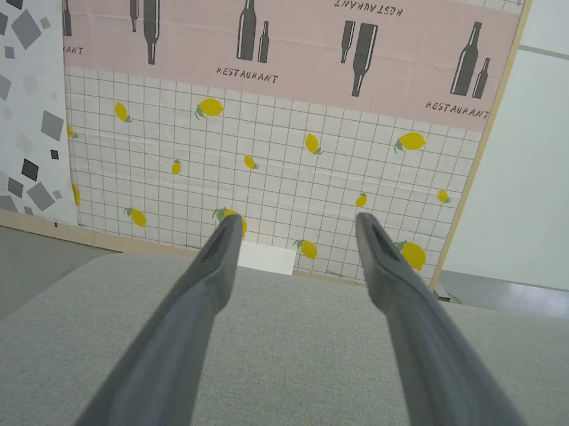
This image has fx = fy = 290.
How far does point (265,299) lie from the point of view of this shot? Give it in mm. About 380 mm.
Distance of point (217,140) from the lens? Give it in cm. About 89.4 cm.
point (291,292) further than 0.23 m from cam Yep.
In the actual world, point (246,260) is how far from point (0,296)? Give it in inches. About 28.5 in.
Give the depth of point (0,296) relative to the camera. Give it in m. About 0.829 m.
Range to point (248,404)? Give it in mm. About 244 mm.
